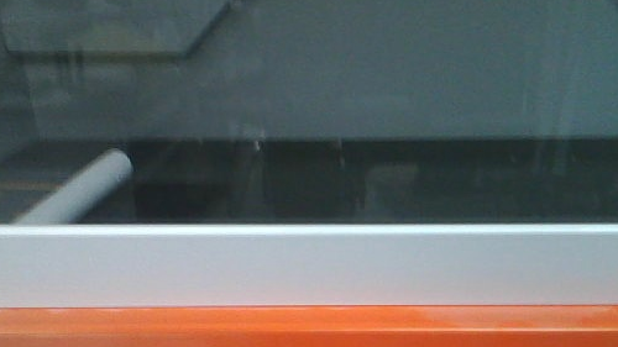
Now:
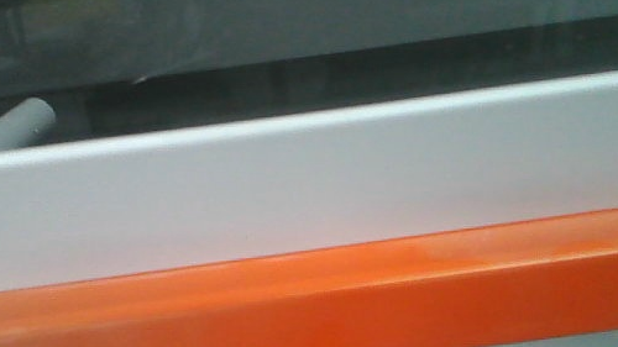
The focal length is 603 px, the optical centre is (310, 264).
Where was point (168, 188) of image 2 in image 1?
[279, 253]
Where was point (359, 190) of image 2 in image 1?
[392, 269]
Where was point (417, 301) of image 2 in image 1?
[420, 342]
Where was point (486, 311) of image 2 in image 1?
out of view
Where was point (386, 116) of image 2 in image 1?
[415, 229]
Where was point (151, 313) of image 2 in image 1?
[259, 327]
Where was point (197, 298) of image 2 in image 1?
[287, 322]
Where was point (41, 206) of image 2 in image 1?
[201, 255]
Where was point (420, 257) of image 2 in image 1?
[425, 315]
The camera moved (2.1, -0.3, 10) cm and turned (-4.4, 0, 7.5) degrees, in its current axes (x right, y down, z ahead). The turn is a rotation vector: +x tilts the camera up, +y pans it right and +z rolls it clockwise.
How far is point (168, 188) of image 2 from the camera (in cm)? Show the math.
Match in image 1: (279, 253)
Lens distortion: small
Without the rotation = (279, 253) rotated by (4.4, 0, -7.5) degrees = (275, 211)
Disparity in x = 275 - 168 = 107 px
Pixels from centre = 275 - 310 = -35 px
Depth = (focal length * move right - pixels from centre * move ahead) / disparity = (603 * 2.1 - (-35) * 10) / 107 = (1266.3 - (-350)) / 107 = 1616.3 / 107 = 15.1 cm
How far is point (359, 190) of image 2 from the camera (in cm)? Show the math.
Match in image 1: (392, 269)
Lens distortion: small
Without the rotation = (392, 269) rotated by (4.4, 0, -7.5) degrees = (389, 212)
Disparity in x = 389 - 359 = 30 px
Pixels from centre = 389 - 310 = 79 px
Depth = (focal length * move right - pixels from centre * move ahead) / disparity = (603 * 2.1 - 79 * 10) / 30 = (1266.3 - 790) / 30 = 476.3 / 30 = 15.9 cm
